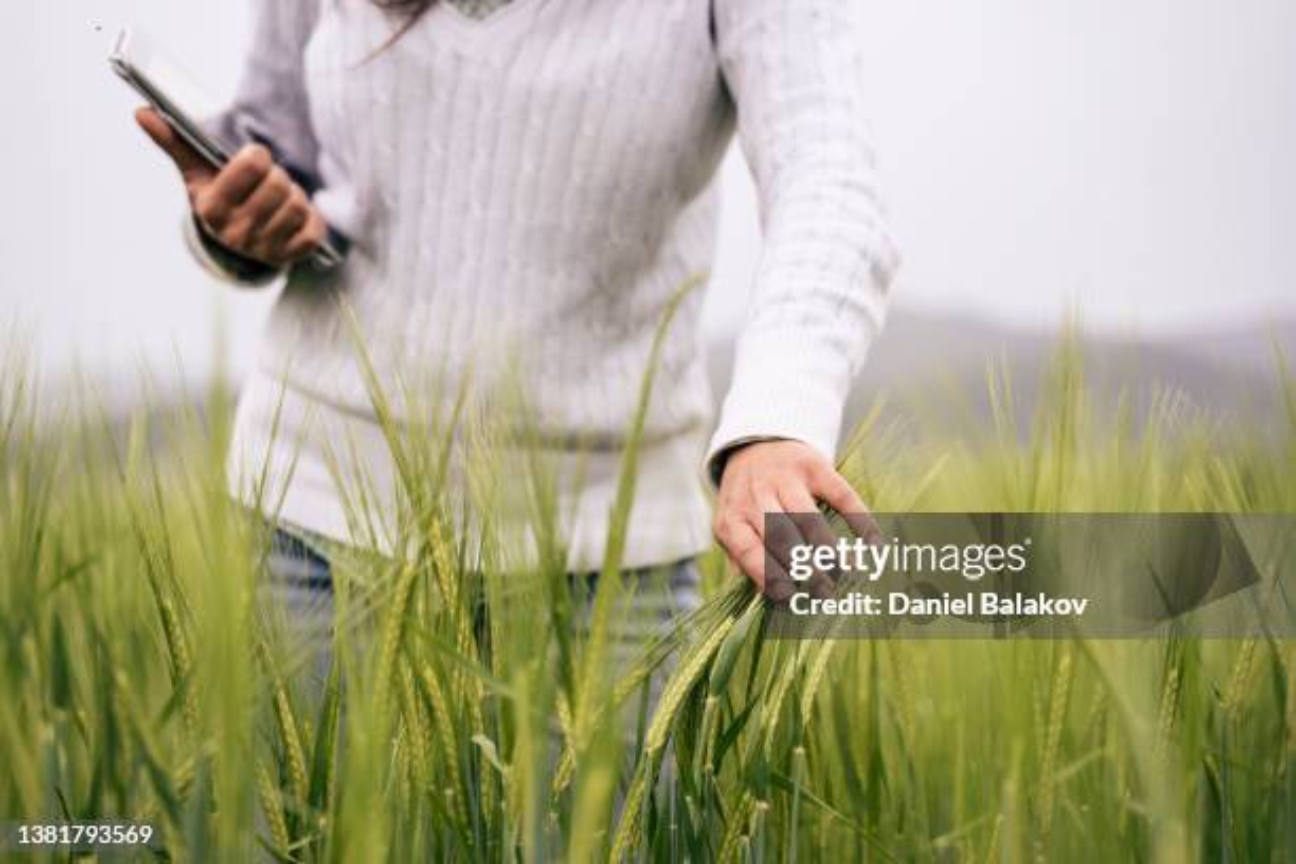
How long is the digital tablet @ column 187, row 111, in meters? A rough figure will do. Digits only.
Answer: 0.2
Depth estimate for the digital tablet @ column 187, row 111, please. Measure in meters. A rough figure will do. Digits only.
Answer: 1.4
